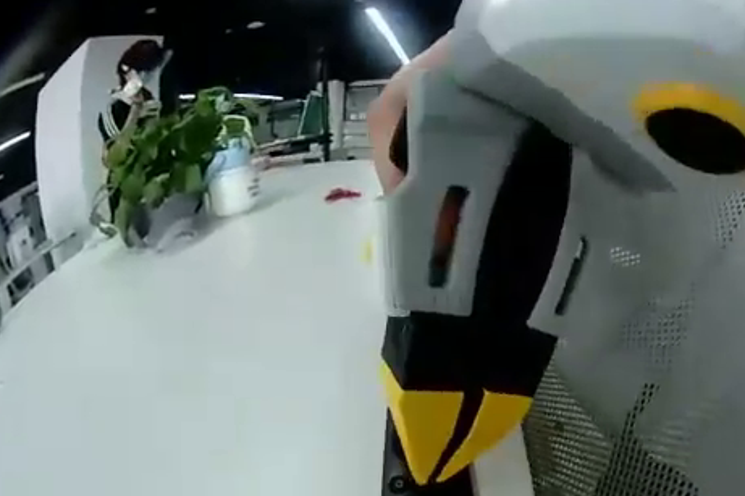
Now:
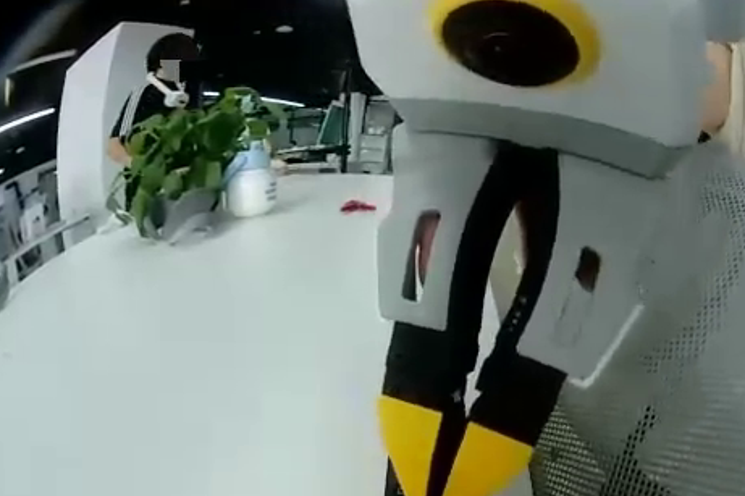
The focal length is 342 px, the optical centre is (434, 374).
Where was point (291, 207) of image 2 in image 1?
[275, 202]
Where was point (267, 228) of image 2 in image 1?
[252, 225]
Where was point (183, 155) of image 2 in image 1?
[161, 162]
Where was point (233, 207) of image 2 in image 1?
[216, 208]
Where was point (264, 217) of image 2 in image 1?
[248, 214]
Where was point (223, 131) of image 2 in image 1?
[200, 133]
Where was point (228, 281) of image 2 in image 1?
[216, 284]
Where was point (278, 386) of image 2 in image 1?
[270, 388]
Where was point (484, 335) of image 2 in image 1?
hidden
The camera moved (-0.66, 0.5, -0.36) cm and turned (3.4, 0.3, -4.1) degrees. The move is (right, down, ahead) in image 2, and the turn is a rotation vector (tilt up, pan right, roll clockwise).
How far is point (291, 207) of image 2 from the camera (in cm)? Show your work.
In image 1: (275, 202)
Lens distortion: too large to triangulate
Depth ~ 62.5 cm
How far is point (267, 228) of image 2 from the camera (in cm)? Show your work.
In image 1: (252, 225)
Lens distortion: too large to triangulate
Depth ~ 48.4 cm
